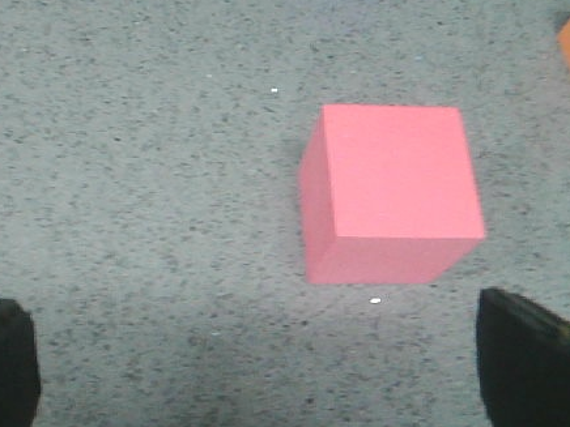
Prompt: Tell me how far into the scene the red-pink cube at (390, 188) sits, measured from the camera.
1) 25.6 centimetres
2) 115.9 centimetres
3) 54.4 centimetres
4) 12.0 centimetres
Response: 1)

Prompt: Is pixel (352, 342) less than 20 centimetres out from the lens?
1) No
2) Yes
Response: 1)

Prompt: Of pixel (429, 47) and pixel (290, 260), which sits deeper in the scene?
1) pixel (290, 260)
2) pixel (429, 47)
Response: 2)

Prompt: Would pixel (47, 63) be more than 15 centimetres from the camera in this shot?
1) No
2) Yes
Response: 2)

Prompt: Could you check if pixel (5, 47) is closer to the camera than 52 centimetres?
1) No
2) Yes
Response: 2)

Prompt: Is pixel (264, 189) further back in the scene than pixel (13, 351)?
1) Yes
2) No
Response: 1)

